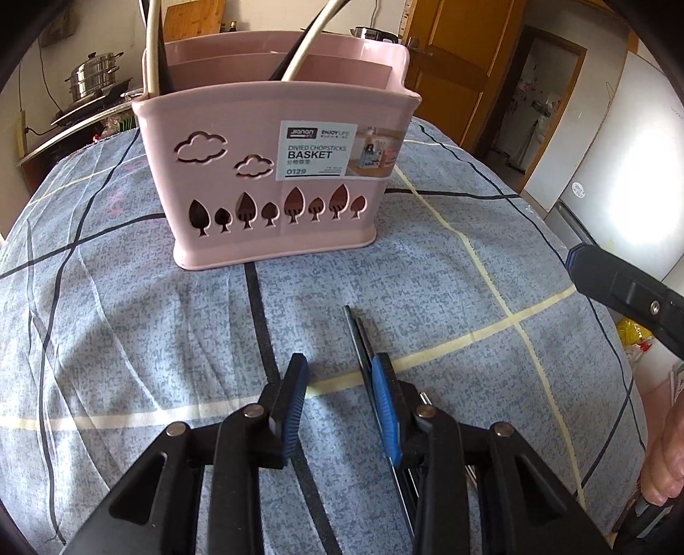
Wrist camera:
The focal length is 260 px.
Seen from the camera, point (445, 409) lies at a depth of 12.2cm.
Measured from the camera, point (434, 109) is 115.3cm away.
Looking at point (326, 381) and point (499, 348), what sits nearer the lens is point (326, 381).
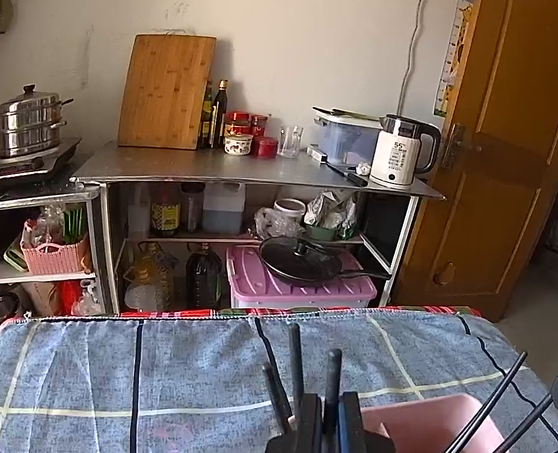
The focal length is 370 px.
Seen from the camera, point (548, 76) lies at a depth of 120.5cm.
Measured from the camera, point (460, 42) is 140.8cm away.
Looking at point (82, 421) and point (532, 400), what sits nearer the lens is point (82, 421).
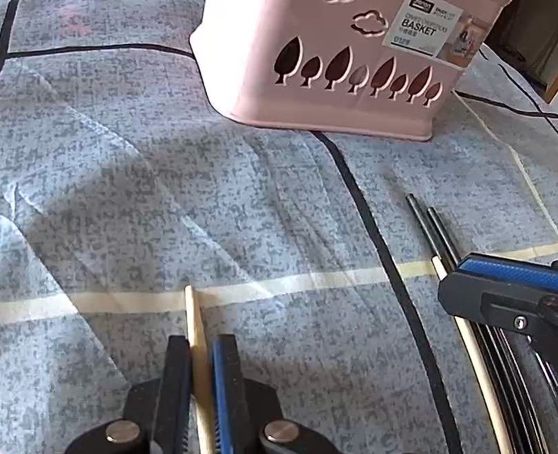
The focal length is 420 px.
Seen from the camera, point (87, 363) lies at a depth of 10.7cm.
Measured from the camera, point (399, 97) is 22.5cm away.
Looking at point (102, 297) and point (166, 404), what sits nearer the lens is point (166, 404).
